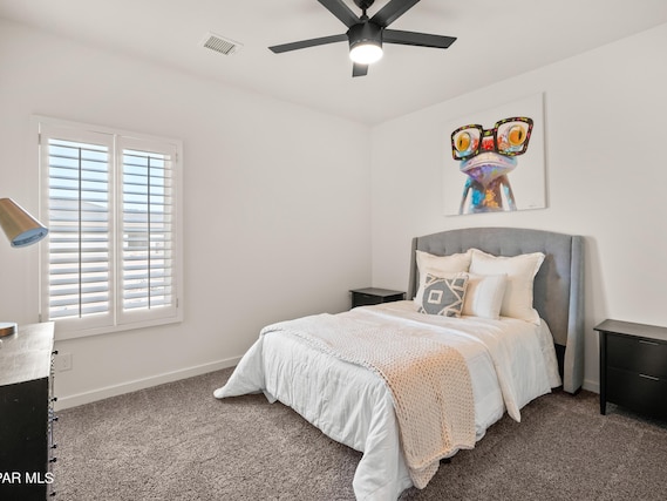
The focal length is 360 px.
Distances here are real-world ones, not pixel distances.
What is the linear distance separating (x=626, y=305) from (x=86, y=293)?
13.0ft

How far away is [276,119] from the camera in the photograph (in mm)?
3733

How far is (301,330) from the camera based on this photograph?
2490 mm

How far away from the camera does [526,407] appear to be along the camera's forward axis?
253 centimetres

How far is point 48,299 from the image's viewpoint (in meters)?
2.57

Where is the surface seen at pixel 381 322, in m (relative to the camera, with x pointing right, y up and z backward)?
(0.36, -0.54, -2.71)

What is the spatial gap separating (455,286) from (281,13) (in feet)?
7.54

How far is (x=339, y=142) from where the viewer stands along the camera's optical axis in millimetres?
4294

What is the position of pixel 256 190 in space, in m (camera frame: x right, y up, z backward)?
(-0.76, 0.59, -3.61)

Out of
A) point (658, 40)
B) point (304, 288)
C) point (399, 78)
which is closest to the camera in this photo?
point (658, 40)

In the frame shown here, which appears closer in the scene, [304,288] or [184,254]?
[184,254]

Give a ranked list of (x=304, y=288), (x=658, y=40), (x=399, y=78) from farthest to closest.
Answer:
(x=304, y=288), (x=399, y=78), (x=658, y=40)

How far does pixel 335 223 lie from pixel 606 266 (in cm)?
262

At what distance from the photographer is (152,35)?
8.60 ft

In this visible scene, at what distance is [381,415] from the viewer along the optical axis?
5.43 feet

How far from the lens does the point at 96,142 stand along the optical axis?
107 inches

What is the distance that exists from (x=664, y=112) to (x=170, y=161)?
12.1ft

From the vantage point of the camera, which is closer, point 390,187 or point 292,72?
point 292,72

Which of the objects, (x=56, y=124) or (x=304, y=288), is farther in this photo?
(x=304, y=288)

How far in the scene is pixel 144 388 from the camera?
2986 mm

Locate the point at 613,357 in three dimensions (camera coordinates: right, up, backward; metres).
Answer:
(1.87, -0.71, -2.35)

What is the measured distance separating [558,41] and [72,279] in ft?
12.9

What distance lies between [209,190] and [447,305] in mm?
2293
